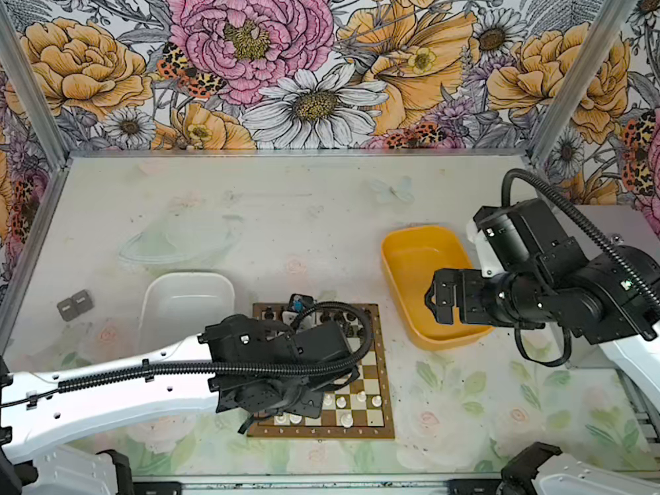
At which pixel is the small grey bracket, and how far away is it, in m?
(81, 302), 0.960 m
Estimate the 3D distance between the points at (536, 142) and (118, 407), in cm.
117.9
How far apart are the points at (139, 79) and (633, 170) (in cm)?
102.7
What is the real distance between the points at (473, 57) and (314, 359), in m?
0.836
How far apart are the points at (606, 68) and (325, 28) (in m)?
0.586
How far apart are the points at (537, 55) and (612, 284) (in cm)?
81.7
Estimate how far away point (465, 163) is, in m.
1.257
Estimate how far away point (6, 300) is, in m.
1.033
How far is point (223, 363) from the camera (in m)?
0.473
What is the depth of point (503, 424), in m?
0.837
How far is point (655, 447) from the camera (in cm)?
82.7
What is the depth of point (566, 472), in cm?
62.0
